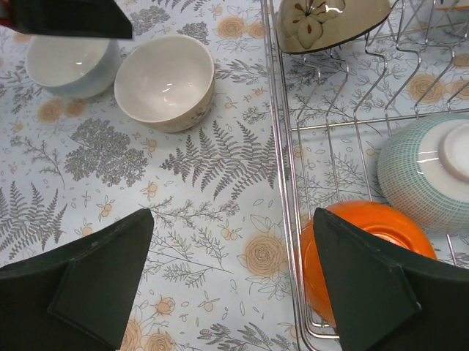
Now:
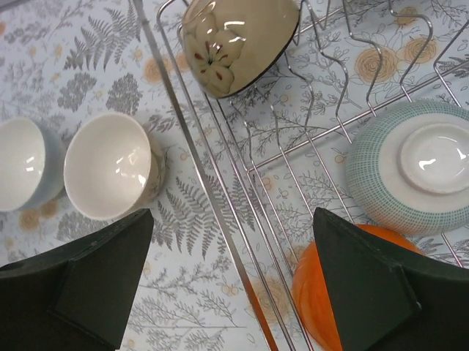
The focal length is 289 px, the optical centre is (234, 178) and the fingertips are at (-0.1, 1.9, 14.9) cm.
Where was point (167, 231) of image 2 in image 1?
[187, 164]
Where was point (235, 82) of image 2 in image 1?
[321, 39]
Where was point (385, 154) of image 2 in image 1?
[429, 139]
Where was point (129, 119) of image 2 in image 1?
[203, 49]
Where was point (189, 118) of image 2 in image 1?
[246, 75]
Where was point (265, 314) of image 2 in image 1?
[256, 266]
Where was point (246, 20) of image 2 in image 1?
out of view
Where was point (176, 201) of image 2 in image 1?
[206, 140]
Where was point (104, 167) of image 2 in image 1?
[154, 84]
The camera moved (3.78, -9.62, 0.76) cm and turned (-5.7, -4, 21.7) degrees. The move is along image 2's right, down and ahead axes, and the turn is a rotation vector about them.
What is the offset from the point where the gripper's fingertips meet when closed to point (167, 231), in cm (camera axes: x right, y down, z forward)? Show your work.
Same point in image 1: (187, 164)
Lens distortion: small
Without the rotation = (187, 164) rotated by (5.7, 4, -21.7) degrees = (200, 151)
Parallax in y = 151 - 231 = -80 px
Pixels from centre = 151 - 178 = -27 px
Depth = (focal length × move down - pixels from centre × move ahead) / parallax = (289 × (-9.62) - (-27) × 0.76) / (-80) = (-2780.18 - (-20.52)) / (-80) = -2759.66 / (-80) = 34.5 cm
Right of the camera = (x - centre x) × depth / focal length = (167 - 234) × 34.5 / 289 = -8.0 cm
Down from the camera = (y - centre y) × depth / focal length = (231 - 178) × 34.5 / 289 = 6.3 cm
From the fingertips = (right, down, depth) - fingertips = (-8.0, 6.3, 34.5) - (-0.1, 1.9, 14.9) = (-7.9, 4.4, 19.6) cm
If I closed now, would that point be between the fingertips? no
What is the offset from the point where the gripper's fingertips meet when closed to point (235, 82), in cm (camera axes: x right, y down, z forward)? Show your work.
Same point in image 1: (321, 39)
Lens distortion: small
Without the rotation = (321, 39) rotated by (5.7, 4, -21.7) degrees = (281, -29)
Parallax in y = -29 - 82 = -111 px
Pixels from centre = -29 - 178 = -207 px
Depth = (focal length × move down - pixels from centre × move ahead) / parallax = (289 × (-9.62) - (-207) × 0.76) / (-111) = (-2780.18 - (-157.32)) / (-111) = -2622.86 / (-111) = 23.6 cm
Right of the camera = (x - centre x) × depth / focal length = (235 - 234) × 23.6 / 289 = 0.1 cm
Down from the camera = (y - centre y) × depth / focal length = (82 - 178) × 23.6 / 289 = -7.8 cm
From the fingertips = (right, down, depth) - fingertips = (0.1, -7.8, 23.6) - (-0.1, 1.9, 14.9) = (0.2, -9.7, 8.7) cm
If I closed now, would that point be between the fingertips? no
